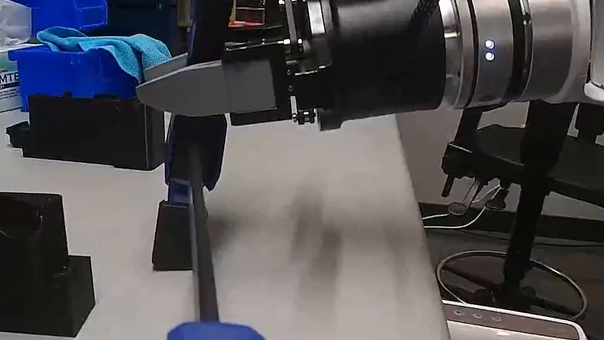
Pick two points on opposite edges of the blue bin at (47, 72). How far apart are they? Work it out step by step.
True size ≈ 12.4 cm
Opposite edges: (19, 79), (119, 67)
Size in pixels = √((119 − 19)² + (79 − 67)²) = 101 px
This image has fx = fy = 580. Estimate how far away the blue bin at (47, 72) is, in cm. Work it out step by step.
Distance from the camera = focal length × true size ÷ size in pixels = 580 × 12.4 ÷ 101 = 71.2 cm
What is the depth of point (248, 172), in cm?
49.7
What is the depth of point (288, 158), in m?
0.542
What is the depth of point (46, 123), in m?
0.510
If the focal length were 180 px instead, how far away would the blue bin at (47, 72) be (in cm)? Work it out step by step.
Distance from the camera = focal length × true size ÷ size in pixels = 180 × 12.4 ÷ 101 = 22.1 cm
